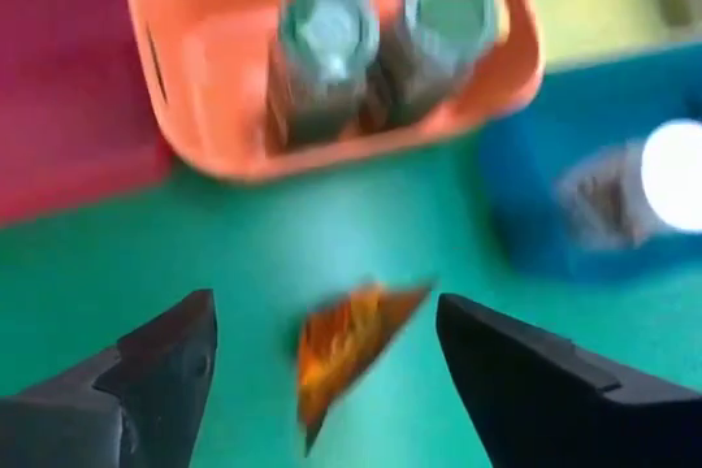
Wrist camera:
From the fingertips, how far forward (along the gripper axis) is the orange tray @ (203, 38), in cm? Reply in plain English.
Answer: The gripper's remaining advance to be level with the orange tray @ (203, 38) is 21.8 centimetres.
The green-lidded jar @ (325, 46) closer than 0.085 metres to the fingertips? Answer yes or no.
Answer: No.
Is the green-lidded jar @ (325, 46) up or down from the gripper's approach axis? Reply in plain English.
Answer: In the gripper frame, the vertical direction toward the green-lidded jar @ (325, 46) is up.
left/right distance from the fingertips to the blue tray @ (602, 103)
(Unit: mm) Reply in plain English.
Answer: The horizontal offset in the image from the tool tip to the blue tray @ (602, 103) is 215 millimetres right.
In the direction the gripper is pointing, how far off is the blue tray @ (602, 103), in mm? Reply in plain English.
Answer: Moving straight along its axis, the tool tip reaches the level of the blue tray @ (602, 103) after 222 millimetres.
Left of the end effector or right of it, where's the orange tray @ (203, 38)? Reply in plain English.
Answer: To bring the tool in line with the orange tray @ (203, 38), nudge it left.
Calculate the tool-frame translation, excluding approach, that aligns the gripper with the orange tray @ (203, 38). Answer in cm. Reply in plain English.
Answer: The alignment correction needed for the orange tray @ (203, 38) in gripper coordinates is 7.0 centimetres left and 8.2 centimetres up.
